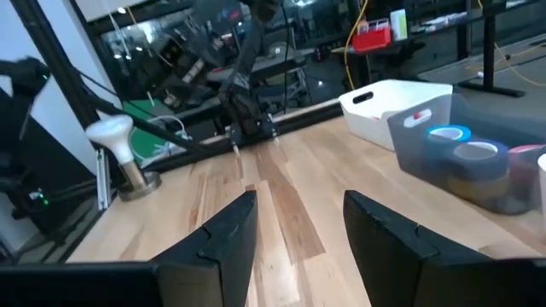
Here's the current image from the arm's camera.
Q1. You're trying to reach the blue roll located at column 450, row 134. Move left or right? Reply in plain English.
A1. The blue roll located at column 450, row 134 lies to the gripper's right.

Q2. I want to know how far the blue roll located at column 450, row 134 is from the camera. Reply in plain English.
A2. From the viewpoint of this photo, the blue roll located at column 450, row 134 is 389 millimetres away.

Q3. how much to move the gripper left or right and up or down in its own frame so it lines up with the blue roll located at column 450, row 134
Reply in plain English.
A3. The alignment correction needed for the blue roll located at column 450, row 134 in the gripper's own frame is 230 millimetres to the right and 55 millimetres down.

